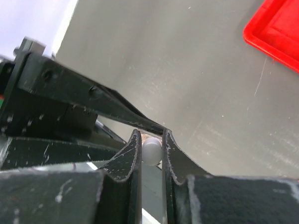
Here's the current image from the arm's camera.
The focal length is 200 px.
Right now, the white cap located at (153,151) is 18 mm from the gripper tips.
